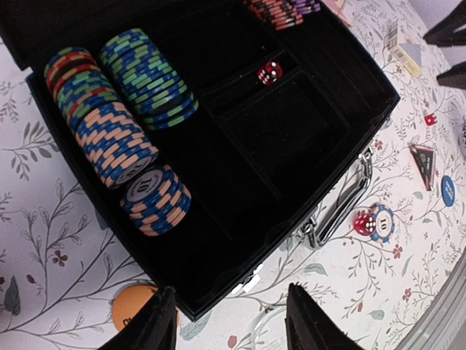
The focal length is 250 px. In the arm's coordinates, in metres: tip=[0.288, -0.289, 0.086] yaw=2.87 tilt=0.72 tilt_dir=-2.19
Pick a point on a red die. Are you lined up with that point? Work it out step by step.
Red die: at (365, 222)
Going straight down, the gripper lands at: (207, 275)
Gap right in the picture ≈ 0.146 m
Gap up in the picture ≈ 0.028 m
Picture right, in the arm's axes = (cos(yaw), sin(yaw)) = (cos(2.87), sin(2.87)) = (-0.963, 0.268)
Picture up, in the arm's axes = (-sin(yaw), cos(yaw)) = (-0.268, -0.963)
Move = gap right · picture right + gap up · picture up = 0.146 · (-0.963, 0.268) + 0.028 · (-0.268, -0.963) = (-0.148, 0.012) m
Target = tip + move = (0.288, -0.289) + (-0.148, 0.012) = (0.140, -0.277) m
Length of the move = √((-0.148)² + 0.012²) = 0.148 m
Lined up (within 0.02 m)? 0.148 ≥ 0.02, so no
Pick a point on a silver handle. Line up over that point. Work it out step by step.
Silver handle: at (319, 237)
Going straight down, the gripper lands at: (207, 275)
Gap right in the picture ≈ 0.098 m
Gap up in the picture ≈ 0.019 m
Picture right, in the arm's axes = (cos(yaw), sin(yaw)) = (cos(2.87), sin(2.87)) = (-0.963, 0.268)
Picture up, in the arm's axes = (-sin(yaw), cos(yaw)) = (-0.268, -0.963)
Move = gap right · picture right + gap up · picture up = 0.098 · (-0.963, 0.268) + 0.019 · (-0.268, -0.963) = (-0.099, 0.008) m
Target = tip + move = (0.288, -0.289) + (-0.099, 0.008) = (0.189, -0.281) m
Length of the move = √((-0.099)² + 0.008²) = 0.099 m
Lined up already (within 0.02 m)? 0.099 ≥ 0.02, so no
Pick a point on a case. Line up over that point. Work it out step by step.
Case: at (261, 152)
Going straight down, the gripper lands at: (207, 275)
Gap right in the picture ≈ 0.046 m
Gap up in the picture ≈ 0.087 m
Picture right, in the arm's axes = (cos(yaw), sin(yaw)) = (cos(2.87), sin(2.87)) = (-0.963, 0.268)
Picture up, in the arm's axes = (-sin(yaw), cos(yaw)) = (-0.268, -0.963)
Move = gap right · picture right + gap up · picture up = 0.046 · (-0.963, 0.268) + 0.087 · (-0.268, -0.963) = (-0.068, -0.071) m
Target = tip + move = (0.288, -0.289) + (-0.068, -0.071) = (0.220, -0.360) m
Length of the move = √((-0.068)² + (-0.071)²) = 0.098 m
Lined up already (within 0.02 m)? 0.098 ≥ 0.02, so no
